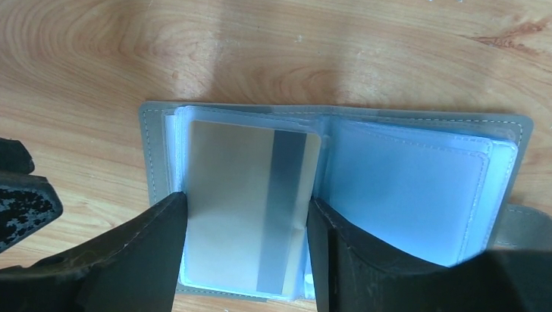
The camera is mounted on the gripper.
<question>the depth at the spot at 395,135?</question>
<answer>~12.7 cm</answer>
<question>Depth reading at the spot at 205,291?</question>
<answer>~17.6 cm</answer>
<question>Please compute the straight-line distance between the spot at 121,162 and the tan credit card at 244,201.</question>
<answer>~6.2 cm</answer>
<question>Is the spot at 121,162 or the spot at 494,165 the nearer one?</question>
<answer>the spot at 494,165</answer>
